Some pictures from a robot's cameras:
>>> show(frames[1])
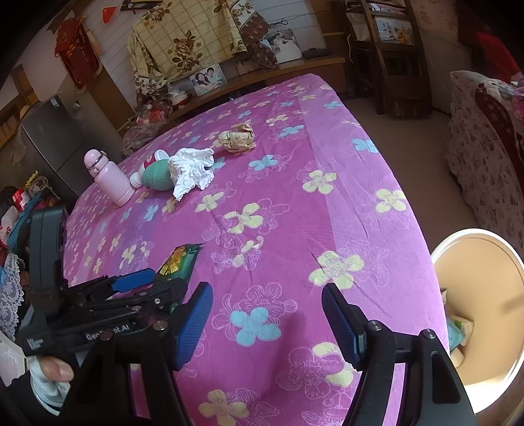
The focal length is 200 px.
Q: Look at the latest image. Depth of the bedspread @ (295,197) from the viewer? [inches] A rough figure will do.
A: 8 inches
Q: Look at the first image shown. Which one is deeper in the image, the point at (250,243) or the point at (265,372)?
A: the point at (250,243)
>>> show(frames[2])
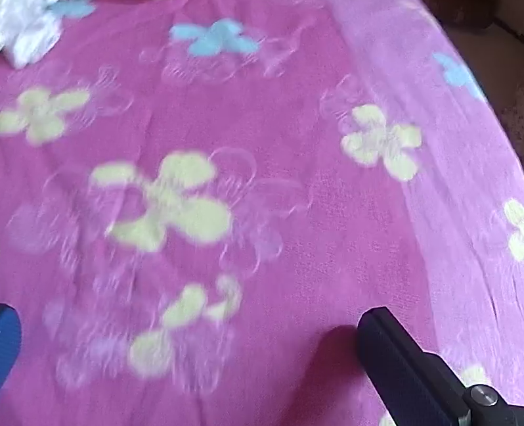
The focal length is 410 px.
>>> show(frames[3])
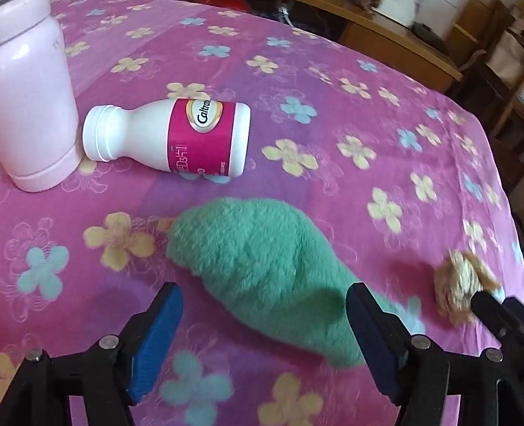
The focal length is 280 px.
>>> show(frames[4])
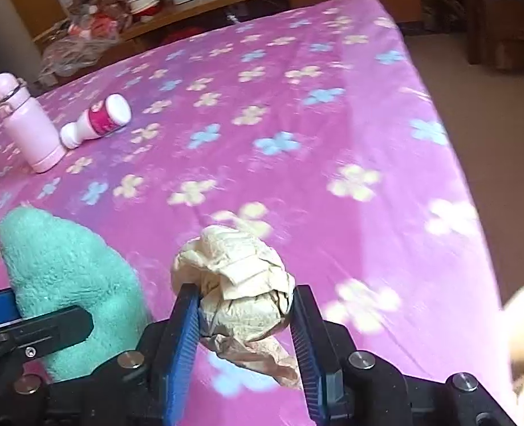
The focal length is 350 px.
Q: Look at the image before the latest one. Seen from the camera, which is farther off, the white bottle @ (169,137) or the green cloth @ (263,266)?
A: the white bottle
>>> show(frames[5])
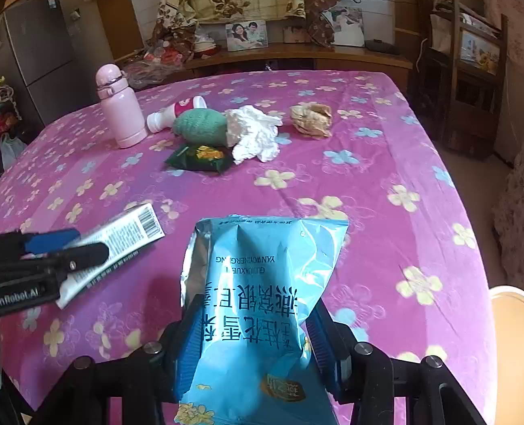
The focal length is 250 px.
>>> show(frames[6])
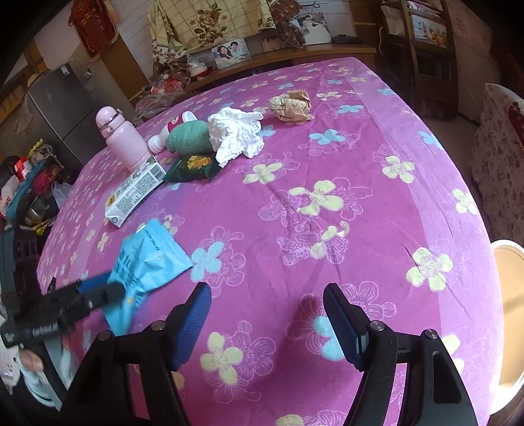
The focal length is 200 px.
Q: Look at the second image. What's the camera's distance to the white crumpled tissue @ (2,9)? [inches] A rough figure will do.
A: 5 inches
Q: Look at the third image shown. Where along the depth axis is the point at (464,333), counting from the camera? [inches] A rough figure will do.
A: 7 inches
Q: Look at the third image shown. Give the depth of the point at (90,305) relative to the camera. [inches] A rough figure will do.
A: 5 inches
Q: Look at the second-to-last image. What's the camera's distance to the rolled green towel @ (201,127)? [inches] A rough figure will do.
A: 13 inches
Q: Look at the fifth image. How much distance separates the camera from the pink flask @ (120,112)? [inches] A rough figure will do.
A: 14 inches
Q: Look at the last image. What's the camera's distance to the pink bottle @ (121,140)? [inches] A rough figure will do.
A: 11 inches
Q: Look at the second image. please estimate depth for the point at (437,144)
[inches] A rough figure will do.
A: 7 inches
